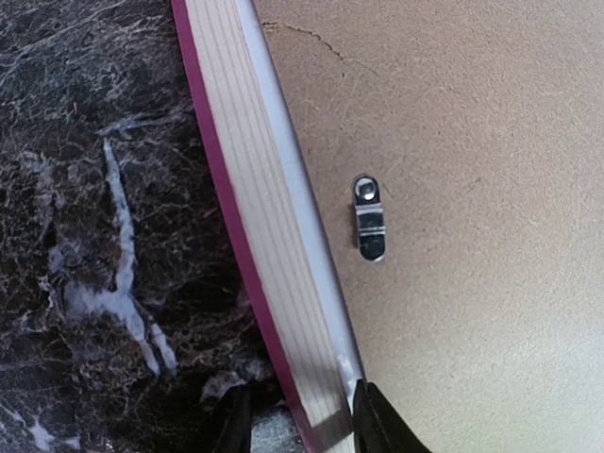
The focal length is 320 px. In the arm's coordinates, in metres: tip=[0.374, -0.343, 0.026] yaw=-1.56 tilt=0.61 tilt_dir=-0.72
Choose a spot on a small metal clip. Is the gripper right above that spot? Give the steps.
Small metal clip: at (365, 189)
Going straight down, the gripper lands at: (298, 396)
Error right in the picture ≈ 0.027 m
Error up in the picture ≈ 0.067 m
Picture right, in the arm's axes = (cos(yaw), sin(yaw)) = (cos(-1.56), sin(-1.56)) = (0.011, -1.000)
Picture up, in the arm's axes = (-sin(yaw), cos(yaw)) = (1.000, 0.011)
Move = error right × picture right + error up × picture up = 0.027 × (0.011, -1.000) + 0.067 × (1.000, 0.011) = (0.067, -0.026) m
New position = tip + move = (0.374, -0.343) + (0.067, -0.026) = (0.441, -0.369) m
Distance to move = √(0.067² + (-0.026)²) = 0.072 m
Lined up (within 0.02 m)? 0.072 ≥ 0.02, so no
